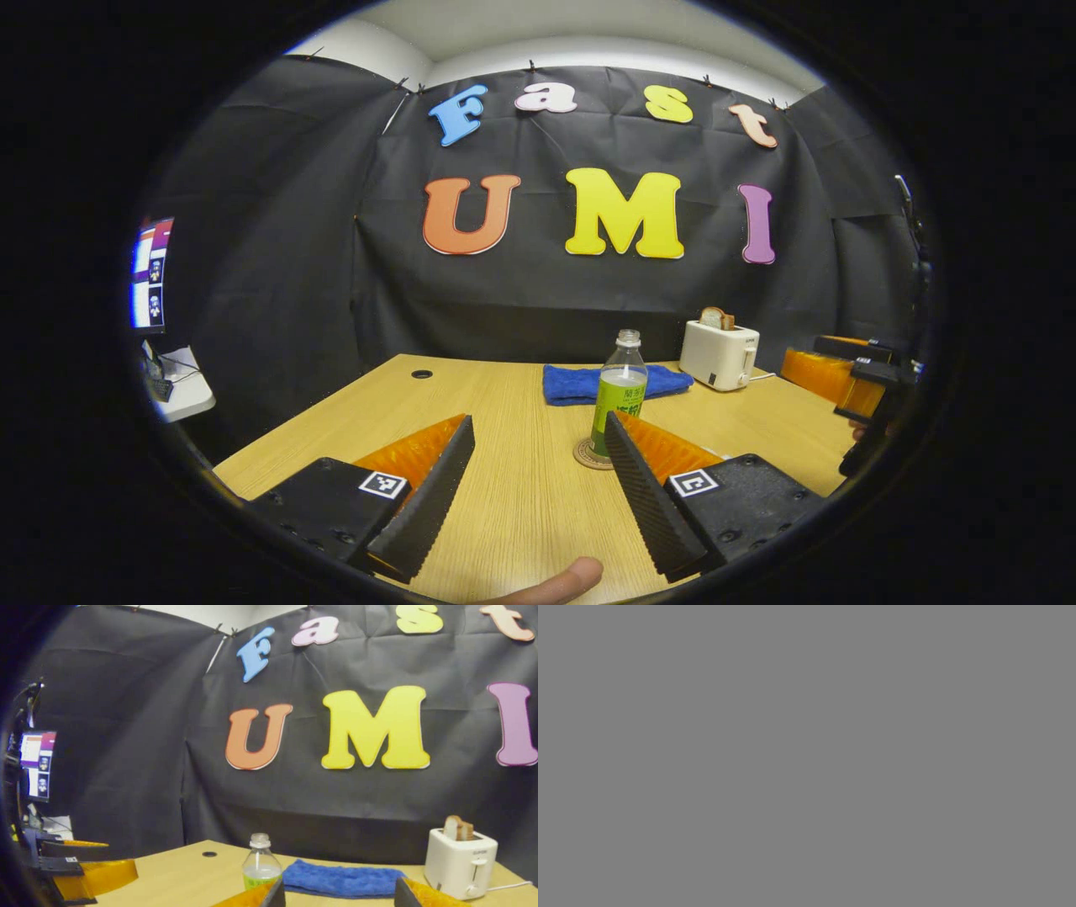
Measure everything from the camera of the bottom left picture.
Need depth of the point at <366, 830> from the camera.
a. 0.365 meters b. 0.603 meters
b
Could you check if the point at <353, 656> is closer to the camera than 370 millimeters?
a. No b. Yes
a
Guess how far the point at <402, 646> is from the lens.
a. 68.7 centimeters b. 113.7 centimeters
a
